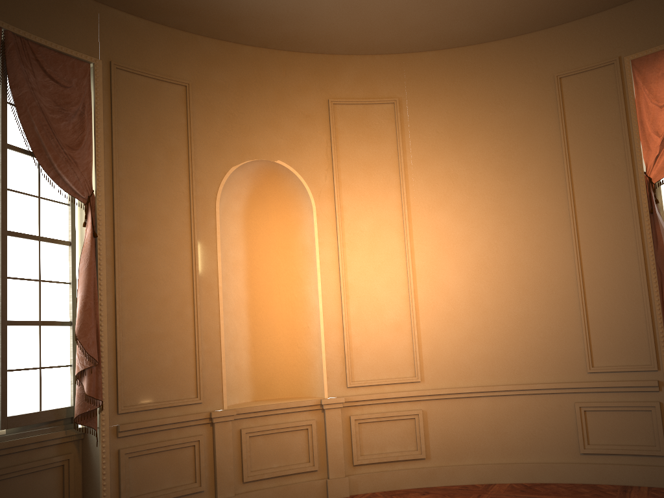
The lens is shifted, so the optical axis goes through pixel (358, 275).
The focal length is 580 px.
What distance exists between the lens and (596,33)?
5337mm

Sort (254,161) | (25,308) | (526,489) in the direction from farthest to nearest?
(254,161) → (526,489) → (25,308)

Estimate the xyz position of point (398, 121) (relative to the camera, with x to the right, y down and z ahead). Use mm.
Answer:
(399, -1538, 5745)

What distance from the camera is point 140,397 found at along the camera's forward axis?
4.50m

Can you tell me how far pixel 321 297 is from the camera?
17.8 feet

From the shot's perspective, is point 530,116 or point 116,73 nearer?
point 116,73

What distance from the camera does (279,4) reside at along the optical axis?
4866 mm

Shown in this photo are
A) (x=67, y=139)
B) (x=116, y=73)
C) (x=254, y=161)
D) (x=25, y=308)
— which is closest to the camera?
(x=25, y=308)

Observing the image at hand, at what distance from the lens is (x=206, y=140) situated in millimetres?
5160

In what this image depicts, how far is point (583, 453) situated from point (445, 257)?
2.17m

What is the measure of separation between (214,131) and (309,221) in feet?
3.92

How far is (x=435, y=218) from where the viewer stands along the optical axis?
18.5 feet

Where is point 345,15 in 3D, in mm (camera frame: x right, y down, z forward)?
(-112, -2308, 5099)

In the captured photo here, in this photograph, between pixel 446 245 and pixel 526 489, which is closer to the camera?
pixel 526 489

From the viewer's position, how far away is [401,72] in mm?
5830

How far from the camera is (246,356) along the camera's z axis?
5522 mm

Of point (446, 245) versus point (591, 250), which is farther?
point (446, 245)

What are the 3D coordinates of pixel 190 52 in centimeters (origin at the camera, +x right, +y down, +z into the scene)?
(-151, -201, 519)

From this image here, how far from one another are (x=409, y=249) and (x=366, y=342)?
100 centimetres

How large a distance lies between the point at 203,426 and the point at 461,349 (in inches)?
96.1

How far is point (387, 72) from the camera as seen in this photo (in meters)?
5.82

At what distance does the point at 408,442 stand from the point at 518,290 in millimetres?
1776

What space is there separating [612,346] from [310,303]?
278 centimetres
